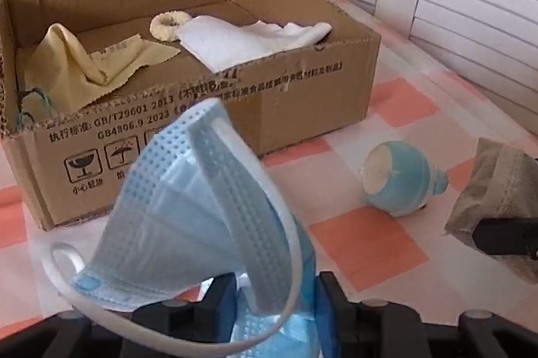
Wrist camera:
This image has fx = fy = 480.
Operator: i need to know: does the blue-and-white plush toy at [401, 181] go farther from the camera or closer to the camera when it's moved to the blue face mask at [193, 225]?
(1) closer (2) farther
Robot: 1
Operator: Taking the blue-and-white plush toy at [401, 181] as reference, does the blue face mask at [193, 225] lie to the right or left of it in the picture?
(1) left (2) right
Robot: 1
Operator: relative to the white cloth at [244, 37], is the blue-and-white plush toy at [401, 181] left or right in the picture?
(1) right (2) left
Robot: 1
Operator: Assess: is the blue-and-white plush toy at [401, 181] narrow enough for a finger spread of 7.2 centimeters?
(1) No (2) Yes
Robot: 2
